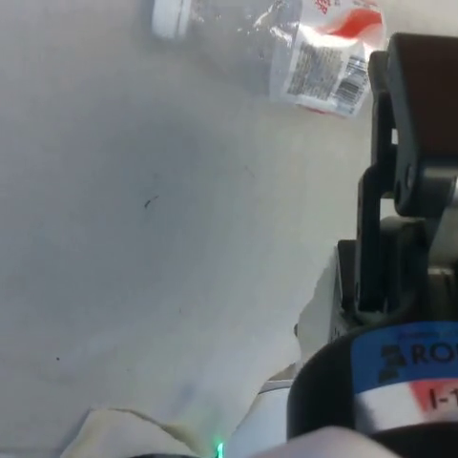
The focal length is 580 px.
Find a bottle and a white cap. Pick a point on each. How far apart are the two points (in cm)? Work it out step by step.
Bottle: pixel (295, 52), depth ≈ 30.8 cm
White cap: pixel (163, 24), depth ≈ 30.9 cm
Offset across the image ≈ 7.1 cm
Depth offset = 30.9 - 30.8 = 0.1 cm
Distance = √(offset across the image² + depth offset²) = √(7.1² + 0.1²) = 7.1 cm
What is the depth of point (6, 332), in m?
0.522
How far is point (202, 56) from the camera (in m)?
0.369
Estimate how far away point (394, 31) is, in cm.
36.9
